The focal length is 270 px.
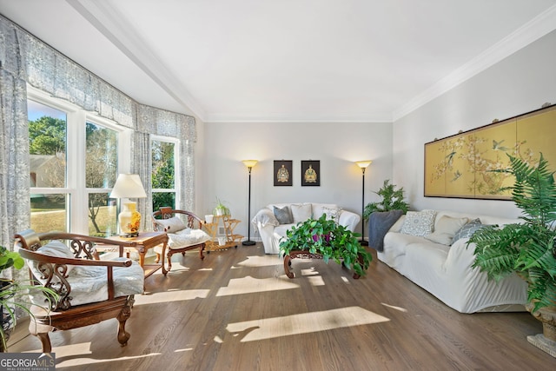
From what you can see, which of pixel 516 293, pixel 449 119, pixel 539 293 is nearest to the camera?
pixel 539 293

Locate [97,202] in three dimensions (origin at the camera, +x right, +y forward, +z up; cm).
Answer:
(-250, 372, -23)

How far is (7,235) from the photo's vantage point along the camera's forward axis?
2180 mm

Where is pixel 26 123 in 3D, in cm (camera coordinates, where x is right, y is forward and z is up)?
(-225, 240, 55)

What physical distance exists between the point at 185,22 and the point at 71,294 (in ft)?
8.44

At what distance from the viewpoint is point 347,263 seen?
3.20 meters

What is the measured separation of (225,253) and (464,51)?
4583 millimetres

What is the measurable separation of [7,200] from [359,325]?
3133 mm

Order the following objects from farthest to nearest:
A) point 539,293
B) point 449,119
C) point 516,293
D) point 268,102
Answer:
point 268,102 > point 449,119 > point 516,293 > point 539,293

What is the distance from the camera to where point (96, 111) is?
337 centimetres

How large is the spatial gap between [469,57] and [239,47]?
9.59 feet

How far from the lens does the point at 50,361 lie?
4.77ft

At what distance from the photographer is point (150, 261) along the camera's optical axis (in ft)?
14.1

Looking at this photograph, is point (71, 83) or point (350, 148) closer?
point (71, 83)

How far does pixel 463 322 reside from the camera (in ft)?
7.75

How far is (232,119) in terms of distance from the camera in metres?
5.87

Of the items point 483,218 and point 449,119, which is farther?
point 449,119

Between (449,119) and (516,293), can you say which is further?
(449,119)

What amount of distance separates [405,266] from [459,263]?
3.28 feet

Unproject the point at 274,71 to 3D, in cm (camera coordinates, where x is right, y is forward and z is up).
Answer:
(-4, 379, 161)

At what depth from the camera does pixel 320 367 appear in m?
1.77

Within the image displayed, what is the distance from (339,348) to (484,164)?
3.01 meters

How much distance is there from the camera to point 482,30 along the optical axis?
112 inches
